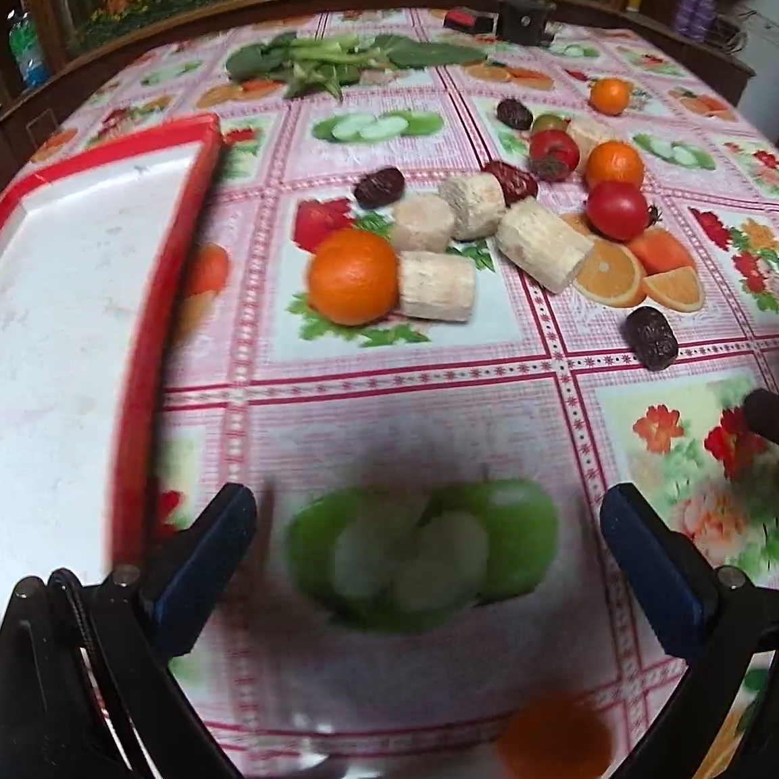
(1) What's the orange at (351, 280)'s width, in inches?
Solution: Close to 1.3 in.
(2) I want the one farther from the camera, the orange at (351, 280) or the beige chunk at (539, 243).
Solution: The beige chunk is further.
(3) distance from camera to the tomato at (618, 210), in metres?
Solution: I'd say 0.178 m.
